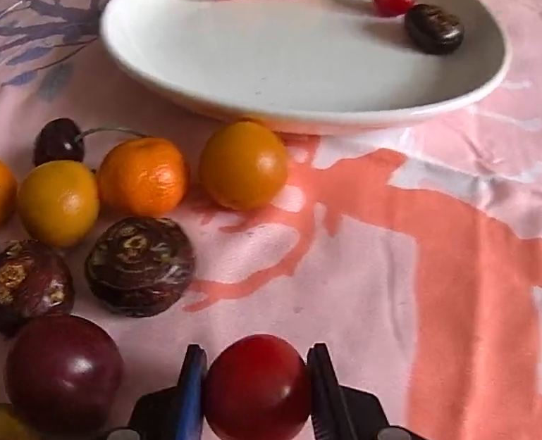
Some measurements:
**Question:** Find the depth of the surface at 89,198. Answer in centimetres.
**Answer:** 16.3 cm

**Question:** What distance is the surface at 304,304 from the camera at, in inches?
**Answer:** 6.3 in

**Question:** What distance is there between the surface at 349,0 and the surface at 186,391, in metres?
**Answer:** 0.304 m

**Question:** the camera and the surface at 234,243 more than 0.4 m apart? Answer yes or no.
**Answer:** No

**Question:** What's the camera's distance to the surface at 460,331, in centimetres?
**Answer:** 15.1 cm

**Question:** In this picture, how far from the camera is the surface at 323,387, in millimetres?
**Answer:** 97 mm

